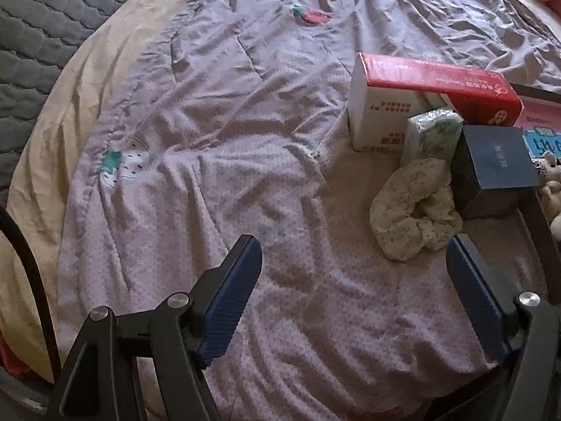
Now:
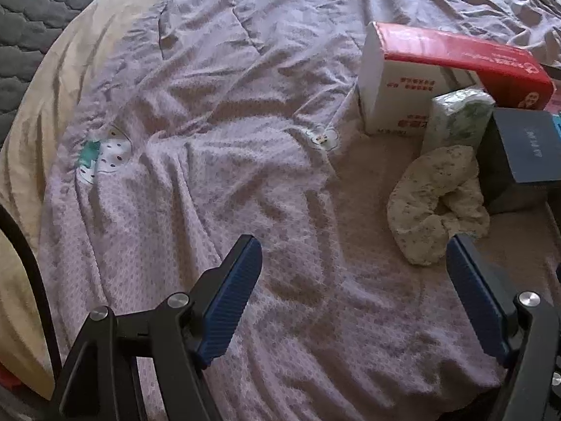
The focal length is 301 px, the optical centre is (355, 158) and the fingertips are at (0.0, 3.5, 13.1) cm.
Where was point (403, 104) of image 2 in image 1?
[385, 124]
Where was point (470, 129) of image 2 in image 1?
[443, 145]
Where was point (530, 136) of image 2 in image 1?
[497, 149]
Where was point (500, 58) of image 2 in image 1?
[472, 81]
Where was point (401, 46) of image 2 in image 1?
[382, 75]
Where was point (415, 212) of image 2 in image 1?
[393, 215]
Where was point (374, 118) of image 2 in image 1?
[360, 136]
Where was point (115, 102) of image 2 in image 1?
[134, 118]
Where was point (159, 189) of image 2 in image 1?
[175, 193]
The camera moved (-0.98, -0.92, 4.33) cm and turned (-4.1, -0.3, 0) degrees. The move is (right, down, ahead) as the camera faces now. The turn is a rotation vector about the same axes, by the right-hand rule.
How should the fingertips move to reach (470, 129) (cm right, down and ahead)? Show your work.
Match in image 1: (443, 145)
Lens distortion: too large to triangulate
Depth by eye ≈ 23.2 cm
Right of the camera ≈ 9.4 cm
Down from the camera ≈ -2.3 cm
Offset = (right, down, depth) − fingertips = (9.4, -2.3, 23.2) − (0.0, 3.5, 13.1) = (9.4, -5.8, 10.1) cm
Between the fingers? no
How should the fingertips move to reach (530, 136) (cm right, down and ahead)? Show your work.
Match in image 1: (497, 149)
Lens distortion: too large to triangulate
Depth by eye ≈ 22.8 cm
Right of the camera ≈ 15.1 cm
Down from the camera ≈ -1.9 cm
Offset = (right, down, depth) − fingertips = (15.1, -1.9, 22.8) − (0.0, 3.5, 13.1) = (15.1, -5.4, 9.7) cm
Between the fingers? no
